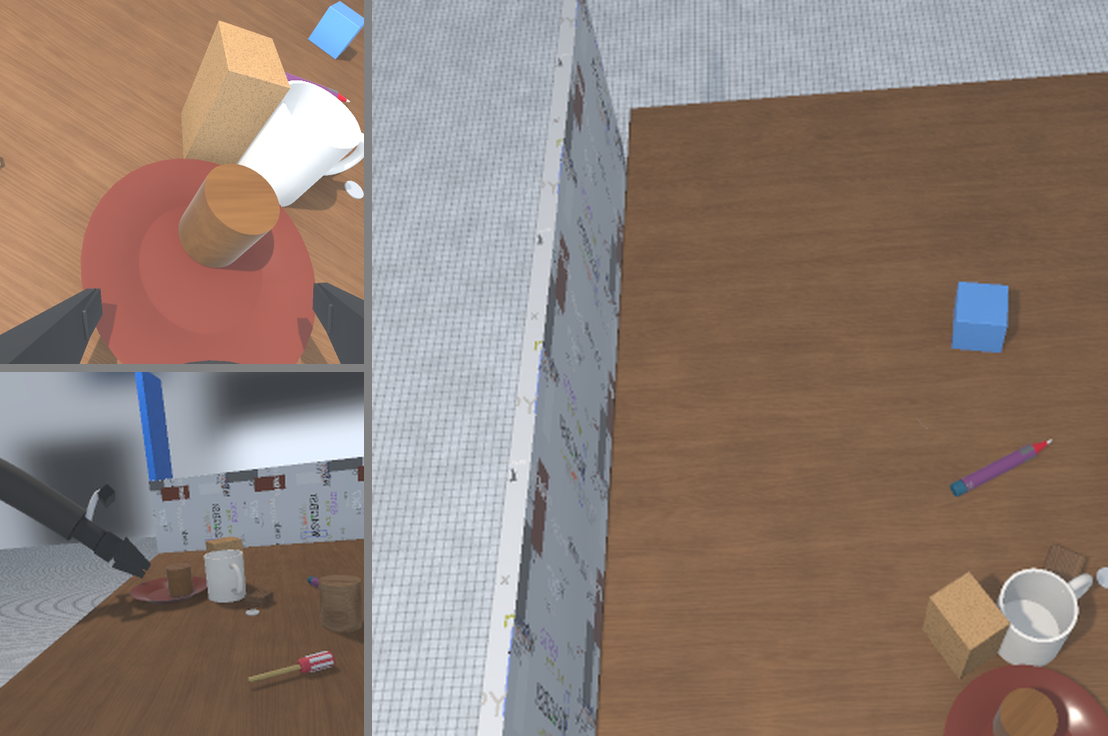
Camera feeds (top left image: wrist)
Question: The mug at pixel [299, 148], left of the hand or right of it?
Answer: right

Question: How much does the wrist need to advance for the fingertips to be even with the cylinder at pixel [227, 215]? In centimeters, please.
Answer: 3.2 cm

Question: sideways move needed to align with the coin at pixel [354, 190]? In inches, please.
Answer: right by 6.3 in

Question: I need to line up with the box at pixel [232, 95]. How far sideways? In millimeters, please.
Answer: right by 18 mm

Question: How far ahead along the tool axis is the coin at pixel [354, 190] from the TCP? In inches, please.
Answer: 7.3 in

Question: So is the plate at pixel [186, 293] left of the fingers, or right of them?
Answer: left

